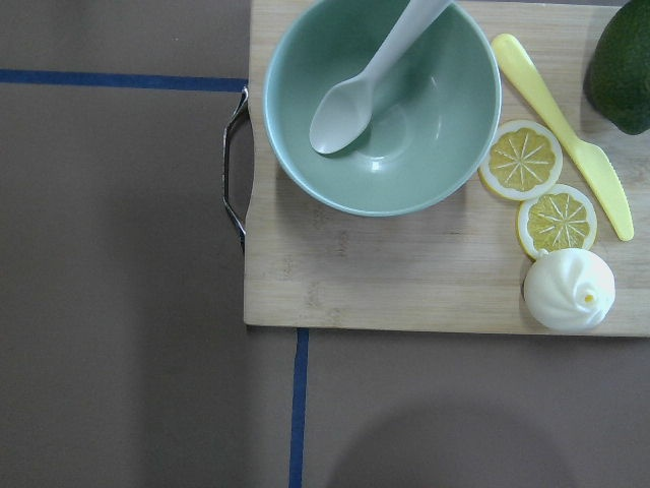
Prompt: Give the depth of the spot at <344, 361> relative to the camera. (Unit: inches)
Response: about 14.0in

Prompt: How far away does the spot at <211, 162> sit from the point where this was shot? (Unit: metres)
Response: about 0.352m

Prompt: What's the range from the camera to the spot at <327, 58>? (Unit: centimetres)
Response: about 30.6cm

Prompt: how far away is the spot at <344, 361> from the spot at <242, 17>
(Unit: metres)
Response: about 0.268m

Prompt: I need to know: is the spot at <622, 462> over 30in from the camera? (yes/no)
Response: no

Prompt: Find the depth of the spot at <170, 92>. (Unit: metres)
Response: about 0.351m

